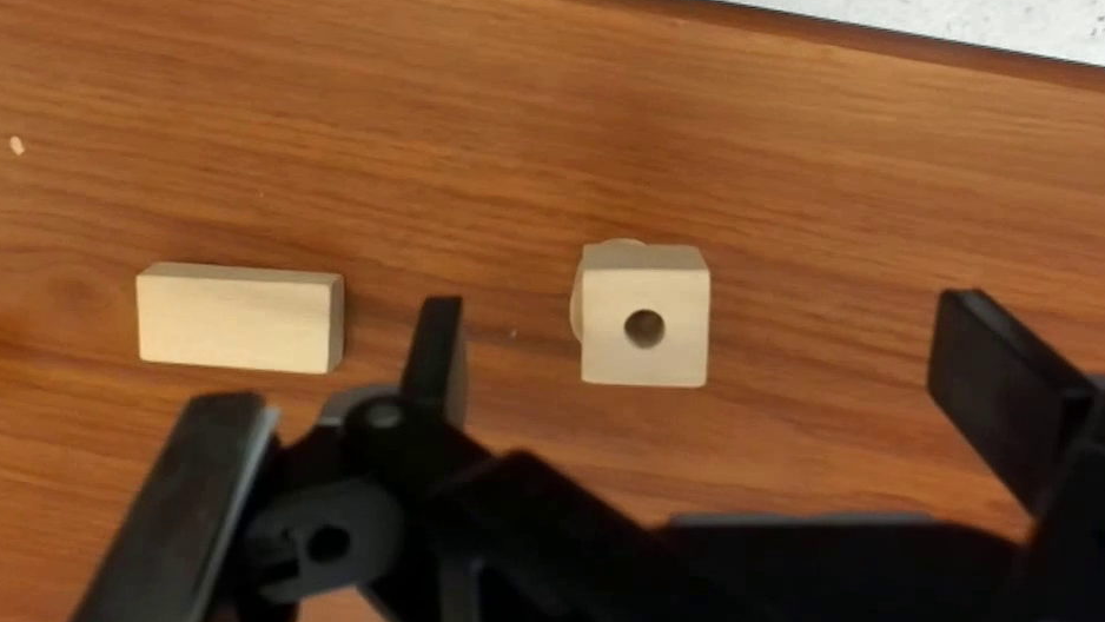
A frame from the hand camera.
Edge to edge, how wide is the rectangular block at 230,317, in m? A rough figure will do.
About 0.03 m.

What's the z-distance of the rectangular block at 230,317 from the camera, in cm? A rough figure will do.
About 26 cm.

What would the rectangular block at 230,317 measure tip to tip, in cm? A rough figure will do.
About 6 cm.

